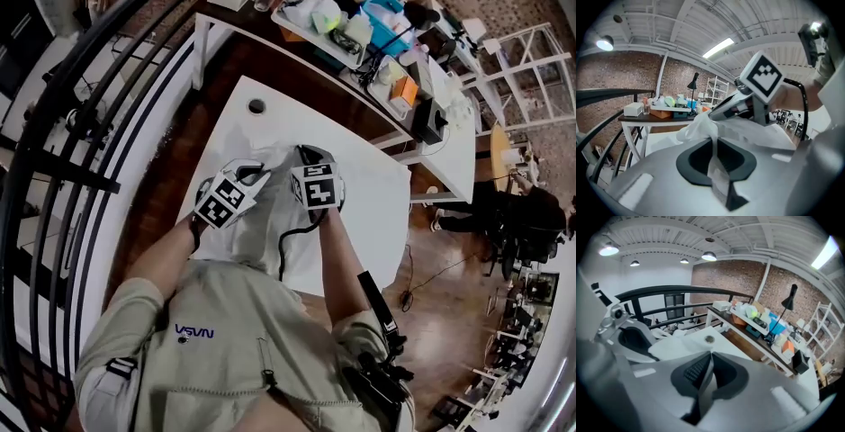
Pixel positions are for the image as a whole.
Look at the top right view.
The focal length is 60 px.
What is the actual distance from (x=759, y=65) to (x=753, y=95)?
0.165 feet

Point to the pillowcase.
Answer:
(702, 123)

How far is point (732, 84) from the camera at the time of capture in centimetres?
453.0

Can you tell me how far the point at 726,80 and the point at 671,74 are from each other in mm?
3176

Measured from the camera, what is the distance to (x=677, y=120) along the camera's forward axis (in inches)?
22.15

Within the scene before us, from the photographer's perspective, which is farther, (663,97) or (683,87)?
(683,87)

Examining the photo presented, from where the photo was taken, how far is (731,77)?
3.927 m

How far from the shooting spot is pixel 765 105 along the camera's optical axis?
9.9 centimetres

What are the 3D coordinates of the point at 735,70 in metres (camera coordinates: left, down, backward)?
(-1.383, -2.122, -3.435)

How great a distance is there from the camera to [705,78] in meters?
3.095

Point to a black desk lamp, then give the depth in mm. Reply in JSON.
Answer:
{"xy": [694, 81], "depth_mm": 720}

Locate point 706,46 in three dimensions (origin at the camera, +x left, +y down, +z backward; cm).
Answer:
(20.3, -231.9, -195.7)

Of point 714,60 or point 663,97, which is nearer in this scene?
point 663,97

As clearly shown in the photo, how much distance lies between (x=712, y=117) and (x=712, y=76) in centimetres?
353.1

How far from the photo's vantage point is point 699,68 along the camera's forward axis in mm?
2755

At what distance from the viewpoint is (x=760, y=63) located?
7.5cm

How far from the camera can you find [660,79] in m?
1.789

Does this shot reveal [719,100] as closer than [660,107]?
No

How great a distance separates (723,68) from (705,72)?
1.350 m
